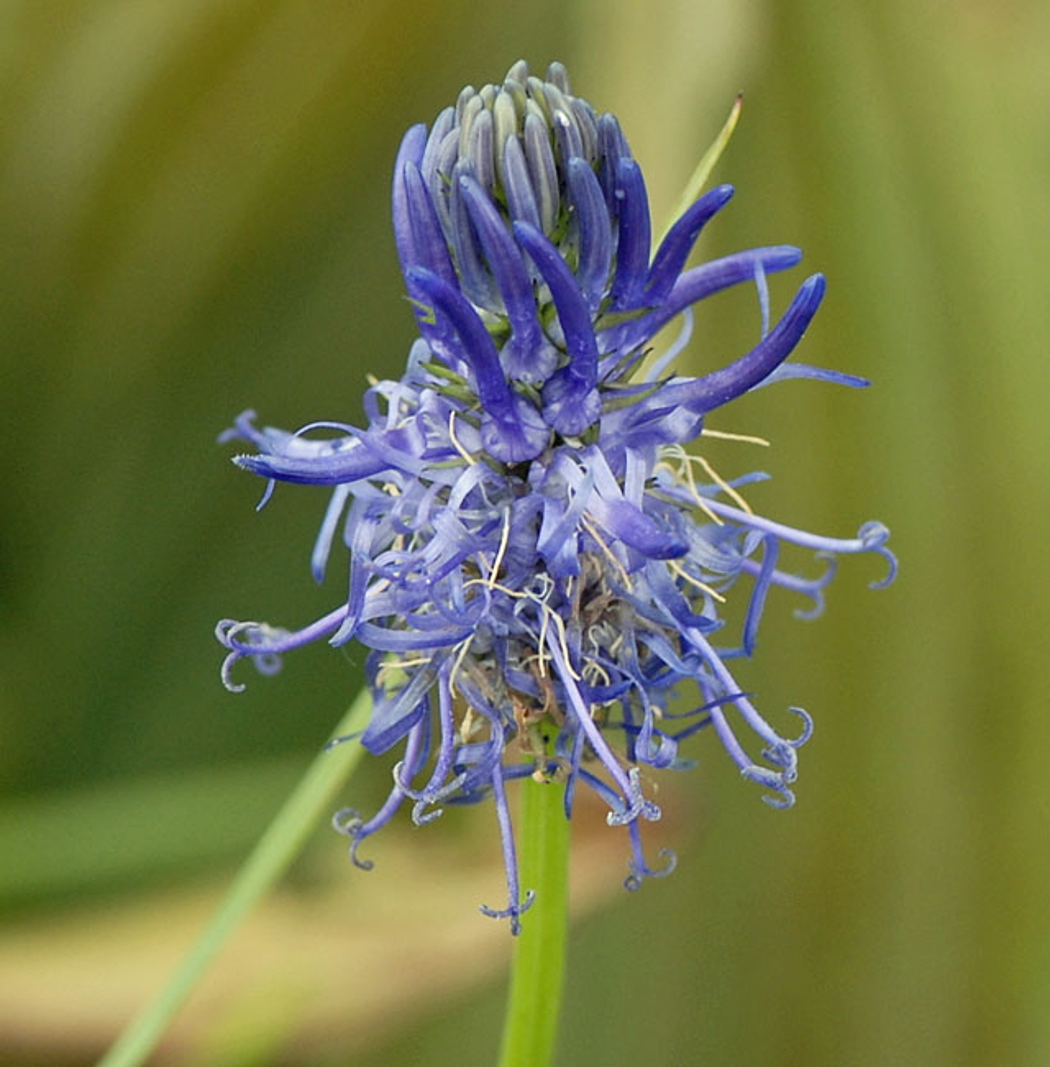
**Question:** Let me know the length of the blue petal at (512, 289).
a: 1.1 centimetres
b: 7.4 centimetres
c: 3.9 centimetres
d: 2.1 centimetres
**Answer:** a

